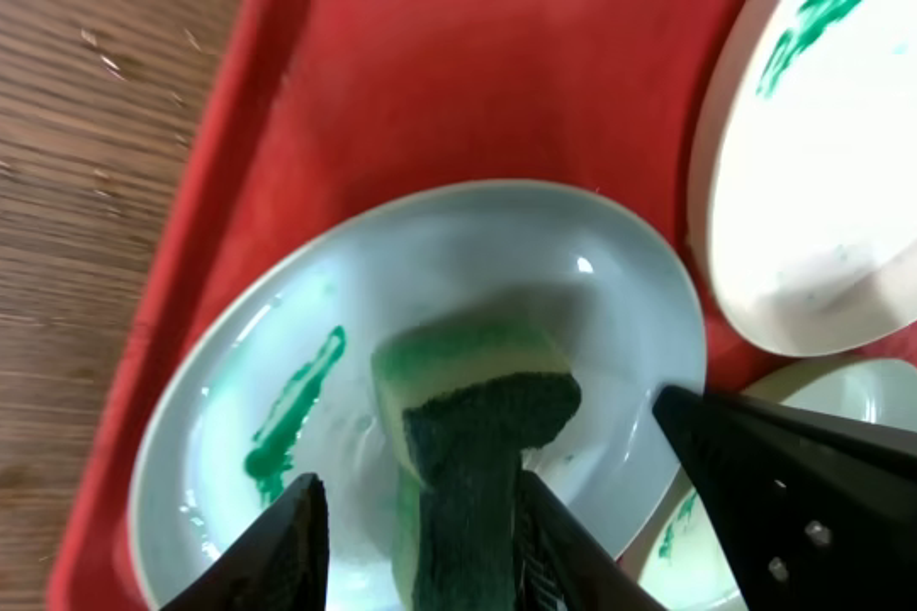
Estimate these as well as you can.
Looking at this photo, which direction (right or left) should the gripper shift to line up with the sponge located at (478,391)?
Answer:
Right.
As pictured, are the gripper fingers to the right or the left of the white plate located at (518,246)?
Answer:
Left.
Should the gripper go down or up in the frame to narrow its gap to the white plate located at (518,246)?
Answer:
Up.
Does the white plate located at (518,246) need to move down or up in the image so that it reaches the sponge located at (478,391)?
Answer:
Down.
